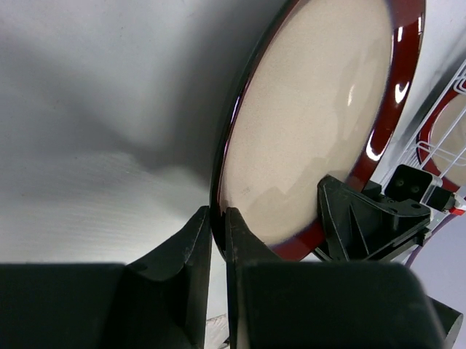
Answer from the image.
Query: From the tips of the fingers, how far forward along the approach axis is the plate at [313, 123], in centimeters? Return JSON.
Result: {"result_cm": 6.3}
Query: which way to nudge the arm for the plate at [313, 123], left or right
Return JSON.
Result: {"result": "right"}
